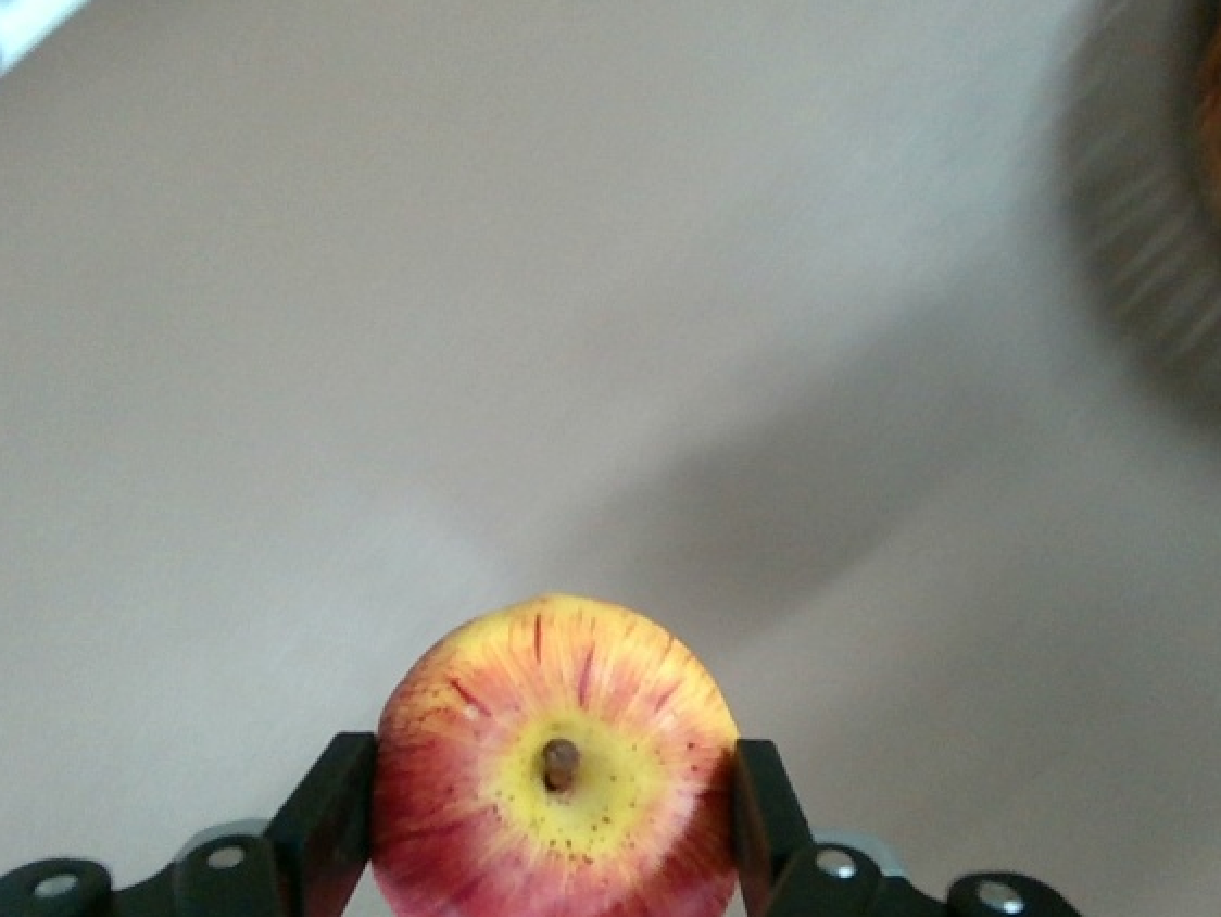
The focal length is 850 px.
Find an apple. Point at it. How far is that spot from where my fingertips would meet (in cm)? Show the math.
Where the fingertips would meet: at (553, 805), depth ≈ 16.4 cm
Apple: at (552, 859), depth ≈ 13.5 cm
Ahead = object depth − fingertip depth = 13.5 − 16.4 = -2.9 cm
Right of the fingertips ≈ 0.2 cm
Down from the fingertips ≈ -0.2 cm
Total distance = √(ahead² + right² + down²) = √((-2.9)² + 0.2² + (-0.2)²) = 2.9 cm
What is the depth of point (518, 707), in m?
0.142
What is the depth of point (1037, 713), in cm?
32.5
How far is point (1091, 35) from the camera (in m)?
0.317
